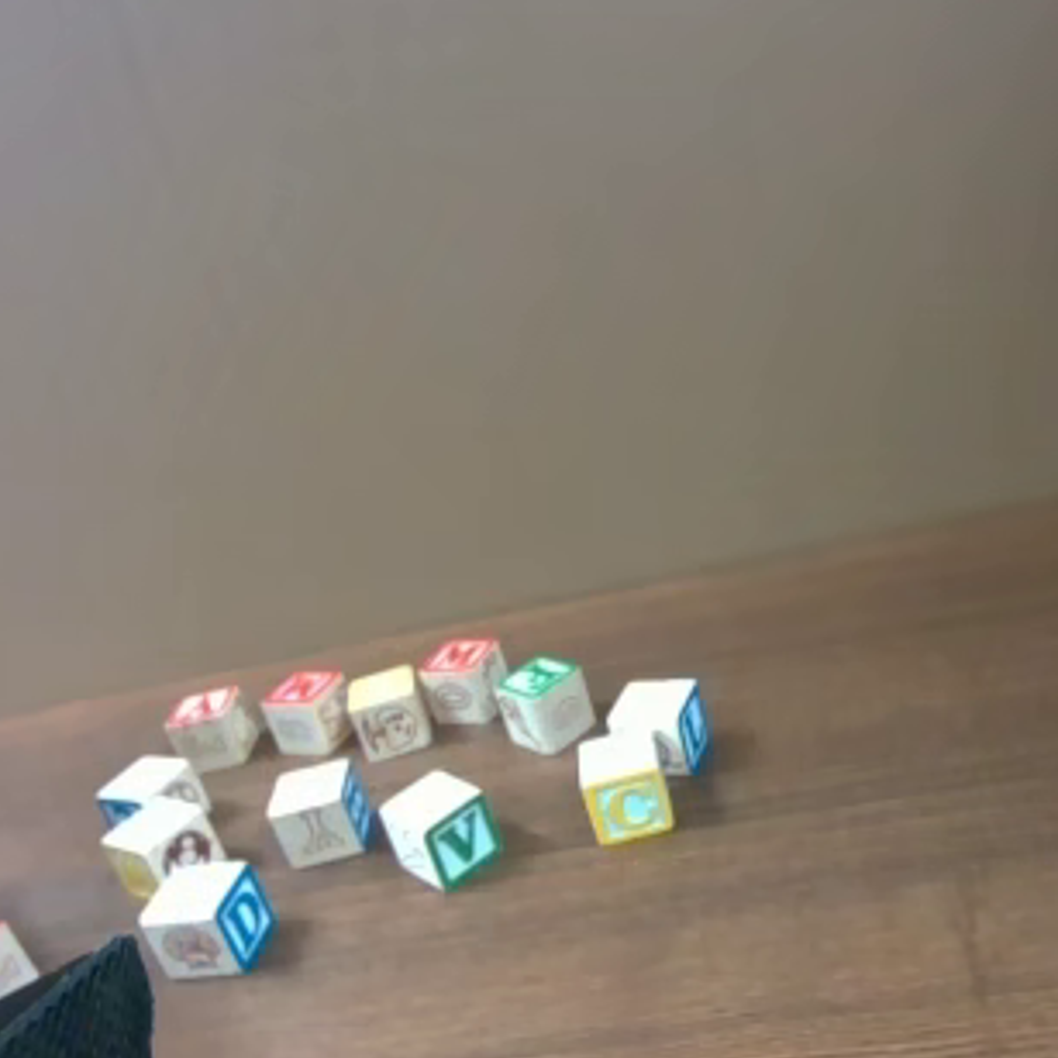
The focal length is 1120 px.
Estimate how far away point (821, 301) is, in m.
0.570
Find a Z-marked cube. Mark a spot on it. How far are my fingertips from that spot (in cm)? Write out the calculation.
Where the fingertips would meet: at (687, 1010), depth ≈ 9.5 cm
Z-marked cube: at (205, 918), depth ≈ 39.4 cm
Ahead = object depth − fingertip depth = 39.4 − 9.5 = 29.9 cm
Right of the fingertips ≈ -17.1 cm
Down from the fingertips ≈ 7.8 cm
Distance = √(ahead² + right² + down²) = √(29.9² + (-17.1)² + 7.8²) = 35.3 cm
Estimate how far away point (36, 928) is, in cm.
46.2
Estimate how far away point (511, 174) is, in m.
0.541
